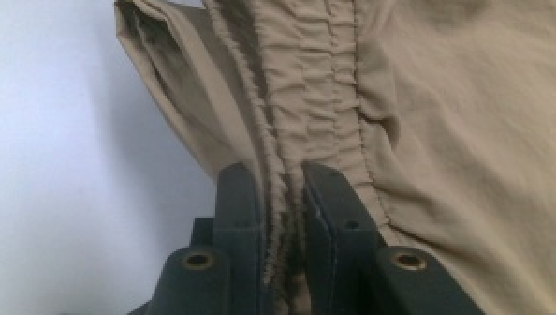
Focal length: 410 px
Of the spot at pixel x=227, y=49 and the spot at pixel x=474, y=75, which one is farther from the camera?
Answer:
The spot at pixel x=474, y=75
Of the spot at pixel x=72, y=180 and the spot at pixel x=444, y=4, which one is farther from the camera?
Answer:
The spot at pixel x=444, y=4
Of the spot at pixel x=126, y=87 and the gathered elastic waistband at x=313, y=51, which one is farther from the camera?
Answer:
The spot at pixel x=126, y=87
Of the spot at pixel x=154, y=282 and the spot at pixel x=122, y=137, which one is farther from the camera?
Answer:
The spot at pixel x=122, y=137
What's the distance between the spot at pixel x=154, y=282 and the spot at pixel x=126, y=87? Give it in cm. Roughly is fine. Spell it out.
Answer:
Nine centimetres
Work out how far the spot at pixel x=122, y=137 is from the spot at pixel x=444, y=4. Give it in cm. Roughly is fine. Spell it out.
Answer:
Eighteen centimetres
